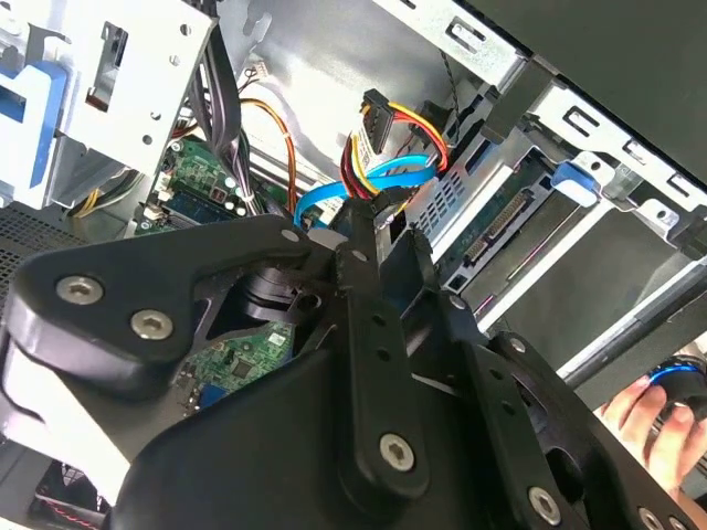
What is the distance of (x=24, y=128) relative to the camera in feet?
0.467

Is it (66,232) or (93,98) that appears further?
(66,232)

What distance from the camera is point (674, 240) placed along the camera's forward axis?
167 mm

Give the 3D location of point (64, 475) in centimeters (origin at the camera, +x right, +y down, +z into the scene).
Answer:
(-20.5, 15.2, 31.0)

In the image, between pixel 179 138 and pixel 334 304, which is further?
pixel 179 138

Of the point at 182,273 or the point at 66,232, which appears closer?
the point at 182,273

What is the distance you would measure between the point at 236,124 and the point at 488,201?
11.5 cm

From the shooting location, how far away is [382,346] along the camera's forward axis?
83 millimetres

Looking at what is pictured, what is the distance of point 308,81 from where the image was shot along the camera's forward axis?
29.1cm

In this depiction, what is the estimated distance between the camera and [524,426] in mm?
80

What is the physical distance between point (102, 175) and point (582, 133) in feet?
0.657

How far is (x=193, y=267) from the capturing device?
8.4 centimetres

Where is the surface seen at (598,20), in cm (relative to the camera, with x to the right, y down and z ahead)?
(6.8, -6.7, 12.0)

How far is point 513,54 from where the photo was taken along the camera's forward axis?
0.129 meters

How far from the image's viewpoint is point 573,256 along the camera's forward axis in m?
0.256

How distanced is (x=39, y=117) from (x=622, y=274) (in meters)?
0.251

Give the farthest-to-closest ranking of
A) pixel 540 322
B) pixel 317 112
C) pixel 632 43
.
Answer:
pixel 317 112 → pixel 540 322 → pixel 632 43

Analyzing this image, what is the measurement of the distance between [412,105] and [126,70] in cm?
19.9

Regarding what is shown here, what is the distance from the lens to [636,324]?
182 mm

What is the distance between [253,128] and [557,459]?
27.5 cm

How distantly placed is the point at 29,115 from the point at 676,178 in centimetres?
21.6

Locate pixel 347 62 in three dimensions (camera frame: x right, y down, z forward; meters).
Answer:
(-0.003, -0.131, 0.285)

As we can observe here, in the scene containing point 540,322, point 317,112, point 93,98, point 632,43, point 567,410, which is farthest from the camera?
point 317,112
